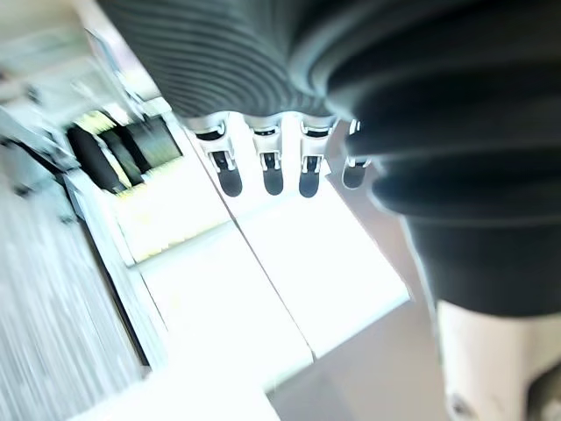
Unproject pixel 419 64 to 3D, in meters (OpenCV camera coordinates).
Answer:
(0.025, -0.029, 0.050)

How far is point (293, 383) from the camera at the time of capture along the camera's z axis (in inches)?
77.33

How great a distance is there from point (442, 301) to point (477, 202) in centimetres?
3.6

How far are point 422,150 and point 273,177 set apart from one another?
120 millimetres

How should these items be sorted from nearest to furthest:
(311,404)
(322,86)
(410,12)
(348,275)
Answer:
(410,12), (322,86), (311,404), (348,275)

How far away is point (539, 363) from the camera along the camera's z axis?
70 mm

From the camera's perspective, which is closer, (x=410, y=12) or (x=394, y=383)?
(x=410, y=12)

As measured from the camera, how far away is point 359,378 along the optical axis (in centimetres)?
201.3

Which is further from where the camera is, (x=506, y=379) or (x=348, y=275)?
(x=348, y=275)

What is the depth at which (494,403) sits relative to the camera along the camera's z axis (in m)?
0.078

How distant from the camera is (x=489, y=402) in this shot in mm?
79

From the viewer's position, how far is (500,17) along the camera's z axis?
4.1cm

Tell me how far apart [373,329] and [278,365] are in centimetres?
80.9

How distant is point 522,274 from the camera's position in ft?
0.207

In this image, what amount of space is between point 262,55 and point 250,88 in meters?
0.013

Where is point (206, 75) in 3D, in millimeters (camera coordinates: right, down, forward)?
(-24, -42, 78)

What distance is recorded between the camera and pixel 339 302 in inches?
87.63

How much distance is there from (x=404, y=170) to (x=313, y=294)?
7.486 feet

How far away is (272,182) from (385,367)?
92.33 inches

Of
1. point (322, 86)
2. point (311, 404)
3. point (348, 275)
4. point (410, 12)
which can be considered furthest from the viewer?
point (348, 275)

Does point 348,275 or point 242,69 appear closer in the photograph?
point 242,69

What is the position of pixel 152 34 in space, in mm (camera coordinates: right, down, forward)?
(-34, -47, 68)

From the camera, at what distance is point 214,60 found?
0.239ft
